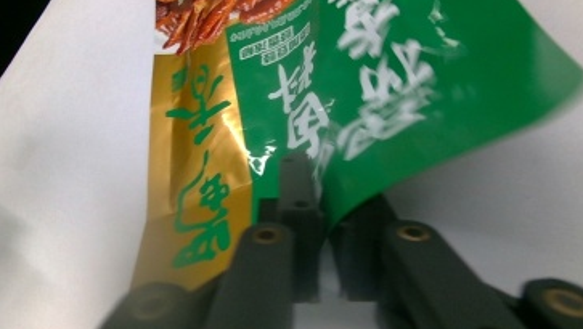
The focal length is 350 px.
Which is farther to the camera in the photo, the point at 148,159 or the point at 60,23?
the point at 60,23

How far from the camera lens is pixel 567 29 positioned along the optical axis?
0.373ft

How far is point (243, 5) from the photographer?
19.0cm

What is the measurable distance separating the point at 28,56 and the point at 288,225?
0.356 meters

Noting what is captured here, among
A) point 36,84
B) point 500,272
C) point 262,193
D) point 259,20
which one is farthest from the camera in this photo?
point 36,84

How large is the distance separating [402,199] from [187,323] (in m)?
0.085

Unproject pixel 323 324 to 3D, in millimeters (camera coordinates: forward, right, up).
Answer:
(120, 11, -55)

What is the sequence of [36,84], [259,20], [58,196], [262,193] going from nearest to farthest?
[262,193], [259,20], [58,196], [36,84]

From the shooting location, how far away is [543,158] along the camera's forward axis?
10.6cm

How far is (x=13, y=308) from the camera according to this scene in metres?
0.205

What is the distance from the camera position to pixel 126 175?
0.638 feet

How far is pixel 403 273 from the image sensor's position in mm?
64

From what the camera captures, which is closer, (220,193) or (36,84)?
(220,193)

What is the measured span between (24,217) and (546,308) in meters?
0.282

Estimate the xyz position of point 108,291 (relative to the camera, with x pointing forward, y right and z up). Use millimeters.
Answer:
(173, -91, -63)

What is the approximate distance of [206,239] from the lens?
0.133 metres

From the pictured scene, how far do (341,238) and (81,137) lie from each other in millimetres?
214

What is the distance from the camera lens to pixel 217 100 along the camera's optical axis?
16.7 centimetres

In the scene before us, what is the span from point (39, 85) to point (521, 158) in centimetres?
33.9

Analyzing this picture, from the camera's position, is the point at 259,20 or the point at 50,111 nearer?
the point at 259,20

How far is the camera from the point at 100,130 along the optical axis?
22.2 cm

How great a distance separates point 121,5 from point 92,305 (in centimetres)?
21.5

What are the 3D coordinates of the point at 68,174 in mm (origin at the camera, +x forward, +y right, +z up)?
(223, -144, -6)
